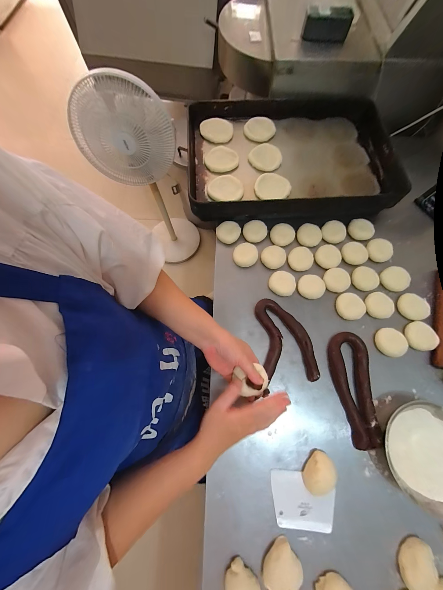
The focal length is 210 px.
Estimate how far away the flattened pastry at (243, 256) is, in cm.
57.7
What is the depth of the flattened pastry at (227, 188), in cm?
58.7
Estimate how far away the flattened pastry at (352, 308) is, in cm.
53.2
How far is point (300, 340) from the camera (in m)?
0.493
